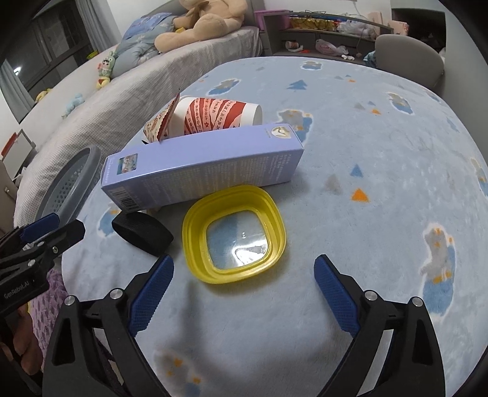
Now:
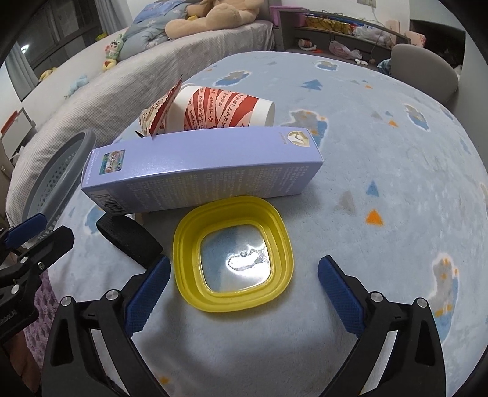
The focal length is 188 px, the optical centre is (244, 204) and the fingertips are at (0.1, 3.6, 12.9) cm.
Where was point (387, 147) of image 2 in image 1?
[369, 133]
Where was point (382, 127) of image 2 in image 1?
[365, 116]
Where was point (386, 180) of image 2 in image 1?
[369, 162]
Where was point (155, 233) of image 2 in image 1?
[166, 223]
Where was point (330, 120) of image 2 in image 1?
[314, 115]
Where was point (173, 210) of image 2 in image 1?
[180, 203]
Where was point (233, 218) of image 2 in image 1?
[233, 206]
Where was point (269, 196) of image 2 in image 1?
[263, 185]
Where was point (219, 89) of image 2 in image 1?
[212, 99]
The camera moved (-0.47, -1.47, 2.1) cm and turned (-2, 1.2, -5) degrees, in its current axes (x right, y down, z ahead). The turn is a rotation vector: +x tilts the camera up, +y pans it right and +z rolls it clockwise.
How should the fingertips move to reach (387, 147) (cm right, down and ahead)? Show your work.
Match in image 1: (369, 133)
Lens distortion: too large to triangulate
Depth ≈ 16.0 cm
Right of the camera ≈ 16.2 cm
Down from the camera ≈ -6.5 cm
From the fingertips = (right, down, depth) − fingertips = (16.2, -6.5, 16.0) − (0.1, 3.6, 12.9) = (16.1, -10.1, 3.1) cm
Between the fingers? no
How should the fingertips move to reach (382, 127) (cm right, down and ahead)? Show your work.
Match in image 1: (365, 116)
Lens distortion: too large to triangulate
Depth ≈ 17.9 cm
Right of the camera ≈ 18.0 cm
Down from the camera ≈ -10.0 cm
From the fingertips = (right, down, depth) − fingertips = (18.0, -10.0, 17.9) − (0.1, 3.6, 12.9) = (17.9, -13.6, 5.0) cm
Between the fingers? no
